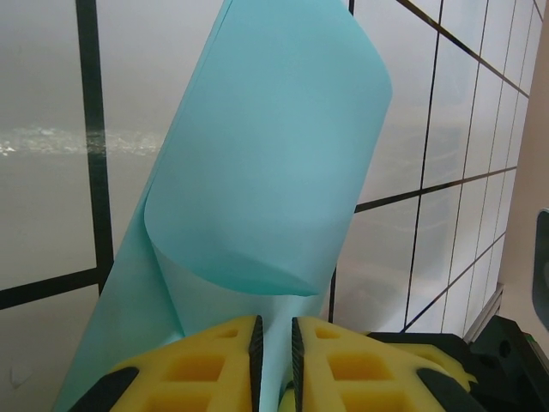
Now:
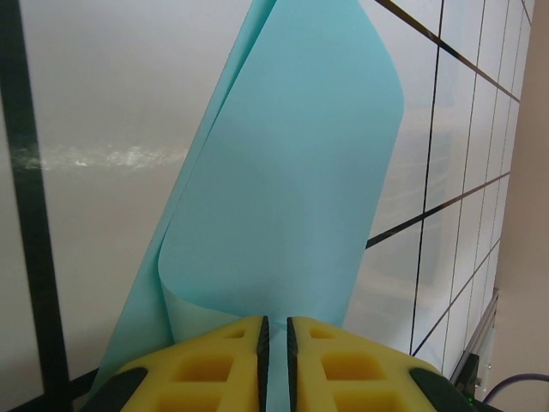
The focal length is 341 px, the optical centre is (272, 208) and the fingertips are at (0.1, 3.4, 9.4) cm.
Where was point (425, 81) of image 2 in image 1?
[424, 65]
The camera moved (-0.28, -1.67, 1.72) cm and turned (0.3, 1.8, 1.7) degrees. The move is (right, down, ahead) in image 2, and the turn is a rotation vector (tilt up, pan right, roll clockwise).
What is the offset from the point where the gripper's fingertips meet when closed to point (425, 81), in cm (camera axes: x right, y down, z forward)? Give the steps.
Match in image 1: (424, 65)
Lens distortion: small
Corrected for the turn = (424, 65) rotated by (-0.3, -1.8, -1.7) degrees = (407, 65)
Shift in x = 407 - 425 = -18 px
Pixels from centre = 407 - 272 = 135 px
Depth = (focal length · move right - pixels from centre · move ahead) / shift = (341 · (-0.28) - 135 · 1.72) / (-18) = (-95.48 - 232.2) / (-18) = -327.68 / (-18) = 18.2 cm
Right of the camera = (x - centre x) · depth / focal length = (425 - 272) · 18.2 / 341 = 8.2 cm
Down from the camera = (y - centre y) · depth / focal length = (81 - 208) · 18.2 / 341 = -6.8 cm
Offset = (right, down, depth) - fingertips = (8.2, -6.8, 18.2) - (0.1, 3.4, 9.4) = (8.1, -10.2, 8.8) cm
Between the fingers? no
